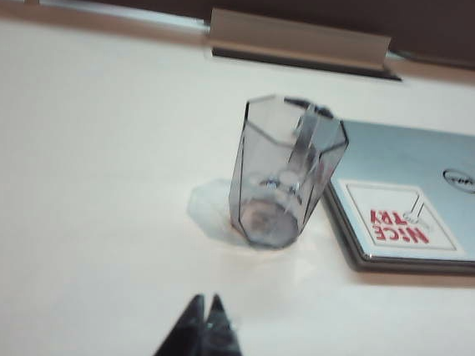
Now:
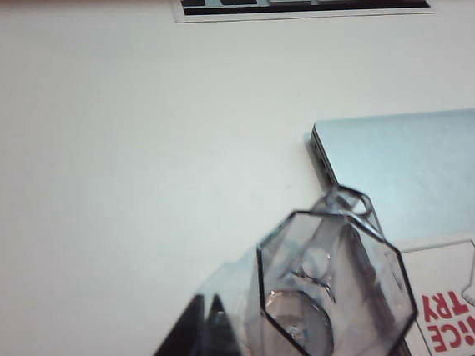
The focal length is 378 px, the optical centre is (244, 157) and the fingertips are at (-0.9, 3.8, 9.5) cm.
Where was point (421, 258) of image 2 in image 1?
[372, 191]
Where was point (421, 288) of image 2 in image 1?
[370, 206]
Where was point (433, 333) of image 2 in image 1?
[376, 230]
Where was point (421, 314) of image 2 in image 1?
[368, 219]
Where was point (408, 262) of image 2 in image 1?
[362, 191]
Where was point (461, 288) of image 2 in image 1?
[403, 212]
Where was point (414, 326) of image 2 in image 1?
[361, 223]
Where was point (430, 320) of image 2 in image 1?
[375, 223]
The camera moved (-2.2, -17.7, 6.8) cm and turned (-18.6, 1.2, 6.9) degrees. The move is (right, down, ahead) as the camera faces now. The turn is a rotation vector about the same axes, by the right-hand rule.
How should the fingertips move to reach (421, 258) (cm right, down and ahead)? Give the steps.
Same point in image 1: (372, 191)
Lens distortion: small
Without the rotation = (372, 191) rotated by (18.6, -1.2, -6.9) degrees = (363, 51)
Parallax in y = 51 − 258 = -207 px
Pixels from centre = 51 − 157 = -106 px
Depth = (focal length × move down − pixels from centre × move ahead) ÷ parallax = (378 × (-17.7) − (-106) × 6.8) ÷ (-207) = (-6690.6 − (-720.8)) ÷ (-207) = -5969.8 ÷ (-207) = 28.8 cm
Right of the camera = (x − centre x) × depth ÷ focal length = (421 − 244) × 28.8 ÷ 378 = 13.5 cm
Down from the camera = (y − centre y) × depth ÷ focal length = (258 − 157) × 28.8 ÷ 378 = 7.7 cm
From the fingertips = (right, down, depth) − fingertips = (13.5, 7.7, 28.8) − (-0.9, 3.8, 9.5) = (14.4, 3.9, 19.3) cm
Would closing now pinch that exact spot? no
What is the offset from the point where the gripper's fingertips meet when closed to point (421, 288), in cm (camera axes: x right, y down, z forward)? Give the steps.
Same point in image 1: (370, 206)
Lens distortion: small
Without the rotation = (370, 206) rotated by (18.6, -1.2, -6.9) degrees = (361, 67)
Parallax in y = 67 − 288 = -221 px
Pixels from centre = 67 − 157 = -90 px
Depth = (focal length × move down − pixels from centre × move ahead) ÷ parallax = (378 × (-17.7) − (-90) × 6.8) ÷ (-221) = (-6690.6 − (-612)) ÷ (-221) = -6078.6 ÷ (-221) = 27.5 cm
Right of the camera = (x − centre x) × depth ÷ focal length = (421 − 244) × 27.5 ÷ 378 = 12.9 cm
Down from the camera = (y − centre y) × depth ÷ focal length = (288 − 157) × 27.5 ÷ 378 = 9.5 cm
From the fingertips = (right, down, depth) − fingertips = (12.9, 9.5, 27.5) − (-0.9, 3.8, 9.5) = (13.8, 5.7, 18.0) cm
Would closing now pinch that exact spot? no
